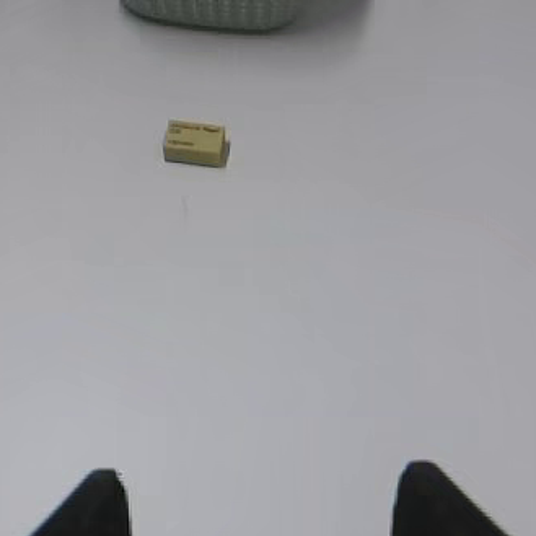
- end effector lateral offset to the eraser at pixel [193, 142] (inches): left: 1.3
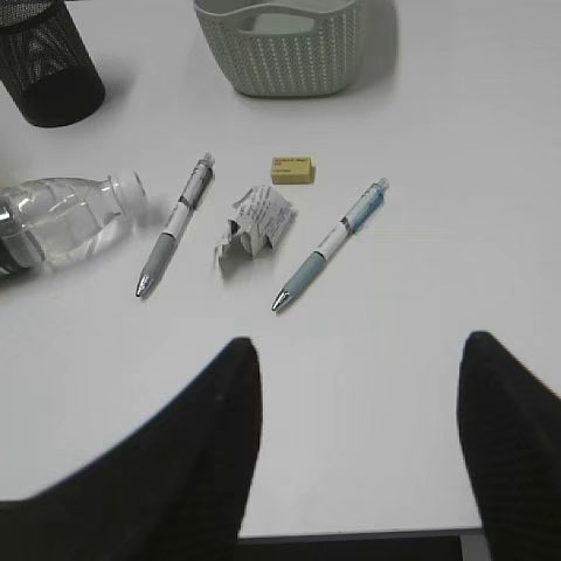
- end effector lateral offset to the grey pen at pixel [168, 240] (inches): left: 5.4
